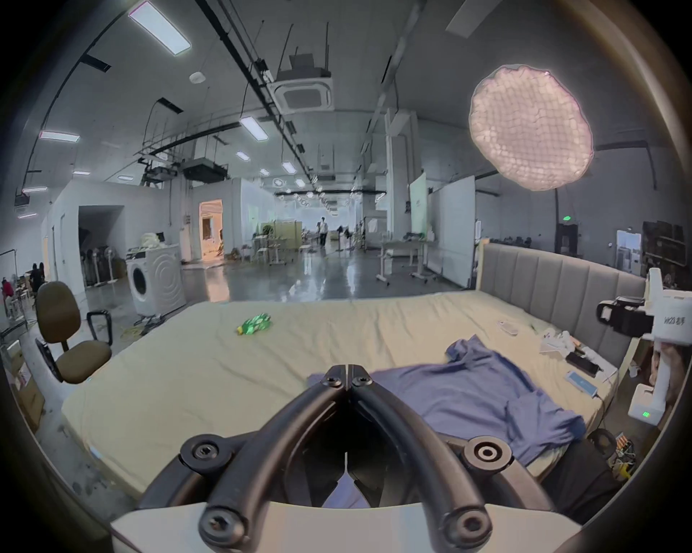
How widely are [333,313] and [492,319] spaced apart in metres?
0.83

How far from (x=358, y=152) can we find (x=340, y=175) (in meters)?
1.21

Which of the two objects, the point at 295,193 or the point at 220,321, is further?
the point at 295,193

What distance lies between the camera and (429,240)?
3.73m

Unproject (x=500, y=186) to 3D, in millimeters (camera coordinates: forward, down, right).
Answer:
(7128, -4193, 7090)

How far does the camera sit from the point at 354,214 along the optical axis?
293.96 inches

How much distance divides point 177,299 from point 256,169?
6560 millimetres

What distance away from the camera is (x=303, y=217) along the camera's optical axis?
24.084ft

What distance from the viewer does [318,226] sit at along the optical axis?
712.2 centimetres

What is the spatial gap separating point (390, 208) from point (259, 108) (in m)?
4.76

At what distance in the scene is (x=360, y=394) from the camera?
8.1 cm

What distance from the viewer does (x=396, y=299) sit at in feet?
4.05

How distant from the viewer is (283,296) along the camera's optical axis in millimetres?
3014

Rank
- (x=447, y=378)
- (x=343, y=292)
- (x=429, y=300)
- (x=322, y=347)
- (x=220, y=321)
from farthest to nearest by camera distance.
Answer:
(x=343, y=292)
(x=429, y=300)
(x=220, y=321)
(x=322, y=347)
(x=447, y=378)

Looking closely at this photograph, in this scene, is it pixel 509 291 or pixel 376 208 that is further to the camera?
pixel 376 208

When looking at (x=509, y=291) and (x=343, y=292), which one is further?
(x=343, y=292)

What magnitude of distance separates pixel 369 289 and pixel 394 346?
2510 millimetres

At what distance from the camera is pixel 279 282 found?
150.65 inches

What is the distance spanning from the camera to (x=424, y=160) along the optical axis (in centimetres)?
651.3

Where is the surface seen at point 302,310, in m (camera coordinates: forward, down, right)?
(1.068, 0.178, -0.232)

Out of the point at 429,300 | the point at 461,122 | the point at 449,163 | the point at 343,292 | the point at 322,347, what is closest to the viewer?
the point at 322,347

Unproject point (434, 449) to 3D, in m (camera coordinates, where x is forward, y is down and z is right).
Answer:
(0.047, 0.055, 0.028)

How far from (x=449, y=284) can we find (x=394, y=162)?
14.682 feet
